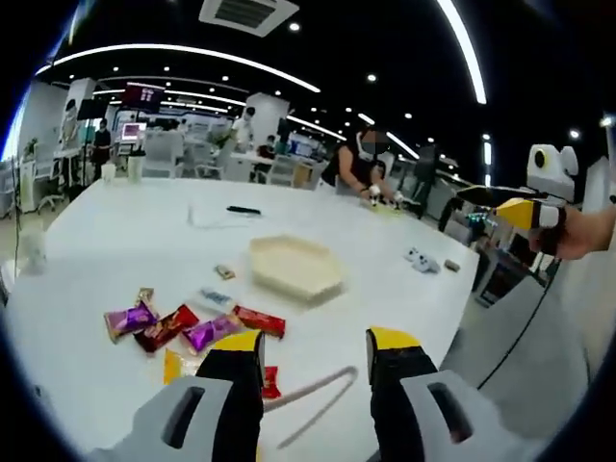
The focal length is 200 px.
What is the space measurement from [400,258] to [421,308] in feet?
0.957

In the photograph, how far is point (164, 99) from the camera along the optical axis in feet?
11.824

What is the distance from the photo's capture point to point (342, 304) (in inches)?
14.31

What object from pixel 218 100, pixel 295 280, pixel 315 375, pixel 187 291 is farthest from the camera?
pixel 218 100

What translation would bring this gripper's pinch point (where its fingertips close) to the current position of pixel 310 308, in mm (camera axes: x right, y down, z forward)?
(0, 74, 206)

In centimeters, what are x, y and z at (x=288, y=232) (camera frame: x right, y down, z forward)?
(-7.1, -0.8, 60.8)

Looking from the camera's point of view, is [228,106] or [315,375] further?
[228,106]

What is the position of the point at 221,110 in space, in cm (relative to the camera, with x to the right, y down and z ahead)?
(-252.5, -350.2, 453.6)

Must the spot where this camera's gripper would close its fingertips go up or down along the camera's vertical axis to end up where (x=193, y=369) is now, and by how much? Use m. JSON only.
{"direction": "down", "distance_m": 0.088}

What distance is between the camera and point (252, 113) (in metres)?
3.450

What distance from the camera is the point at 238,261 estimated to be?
395 millimetres

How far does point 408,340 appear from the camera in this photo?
84 mm

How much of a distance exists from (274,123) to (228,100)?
5.466ft

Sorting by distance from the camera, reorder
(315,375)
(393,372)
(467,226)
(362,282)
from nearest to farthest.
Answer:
(393,372) → (315,375) → (362,282) → (467,226)

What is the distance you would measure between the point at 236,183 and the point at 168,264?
803mm

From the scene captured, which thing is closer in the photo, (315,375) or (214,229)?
(315,375)

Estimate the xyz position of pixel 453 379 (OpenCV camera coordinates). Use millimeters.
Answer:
(51, 52, 46)

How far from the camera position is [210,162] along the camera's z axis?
7.495 ft

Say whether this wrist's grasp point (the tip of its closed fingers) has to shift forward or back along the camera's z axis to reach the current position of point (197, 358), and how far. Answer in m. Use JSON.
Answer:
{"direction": "forward", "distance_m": 0.043}

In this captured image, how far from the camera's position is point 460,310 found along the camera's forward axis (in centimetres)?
43.3

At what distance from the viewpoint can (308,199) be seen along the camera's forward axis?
3.665ft

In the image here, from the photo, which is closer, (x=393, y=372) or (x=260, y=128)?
(x=393, y=372)

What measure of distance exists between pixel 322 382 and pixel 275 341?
0.085m

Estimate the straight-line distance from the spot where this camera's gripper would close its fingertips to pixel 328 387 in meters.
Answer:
0.155

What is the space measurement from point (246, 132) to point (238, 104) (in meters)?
2.013

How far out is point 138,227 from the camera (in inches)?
14.32

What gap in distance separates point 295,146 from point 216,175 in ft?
10.724
